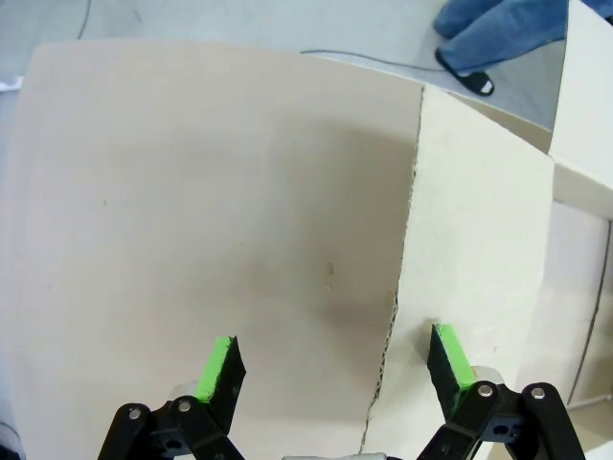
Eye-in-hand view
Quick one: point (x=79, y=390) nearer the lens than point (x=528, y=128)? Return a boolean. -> true
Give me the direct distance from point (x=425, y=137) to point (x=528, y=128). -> 0.247 m
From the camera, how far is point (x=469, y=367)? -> 0.110 m
